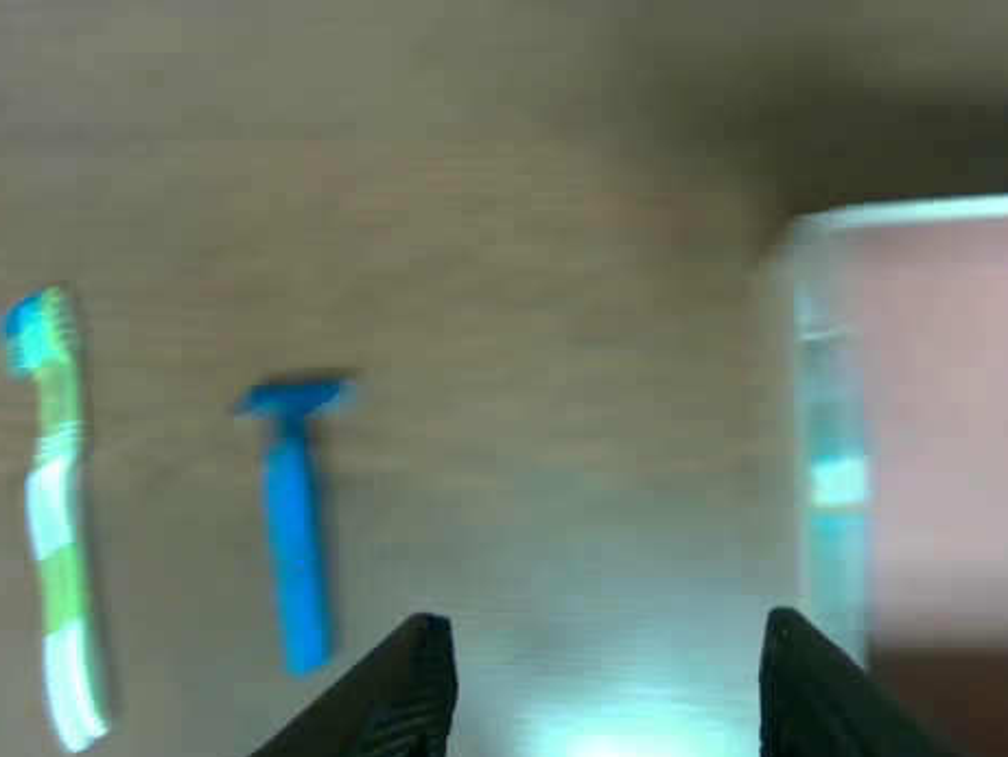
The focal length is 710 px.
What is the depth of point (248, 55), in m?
0.297
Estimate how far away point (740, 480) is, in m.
0.274
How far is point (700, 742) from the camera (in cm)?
27.4
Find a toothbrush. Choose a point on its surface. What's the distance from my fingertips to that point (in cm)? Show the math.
Where the fingertips would meet: at (581, 647), depth ≈ 9.5 cm
Toothbrush: at (42, 324), depth ≈ 30.3 cm
Forward = object depth - fingertip depth = 30.3 - 9.5 = 20.8 cm
Right of the fingertips ≈ -23.5 cm
Down from the fingertips ≈ -6.4 cm
Total distance = sqrt(forward^2 + right^2 + down^2) = sqrt(20.8^2 + (-23.5)^2 + (-6.4)^2) = 32.0 cm
